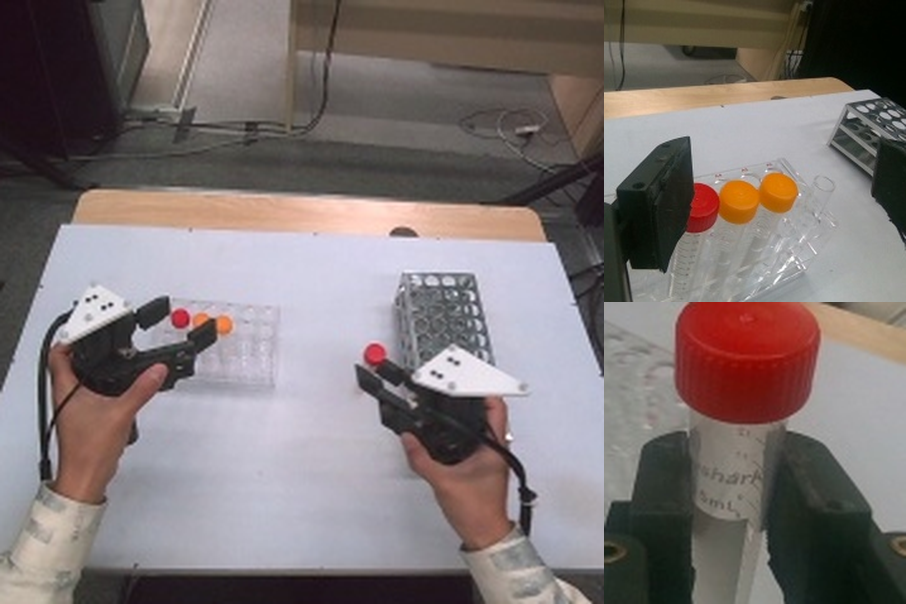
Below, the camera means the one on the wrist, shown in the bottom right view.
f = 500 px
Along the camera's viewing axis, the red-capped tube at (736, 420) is 7.3 cm out.
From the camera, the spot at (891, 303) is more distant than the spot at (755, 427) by 207.7 cm.
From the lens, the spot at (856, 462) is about 34.0 cm away.
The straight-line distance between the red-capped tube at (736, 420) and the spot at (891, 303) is 223.3 cm.
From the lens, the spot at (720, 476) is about 8.2 cm away.
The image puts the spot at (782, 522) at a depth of 9.0 cm.
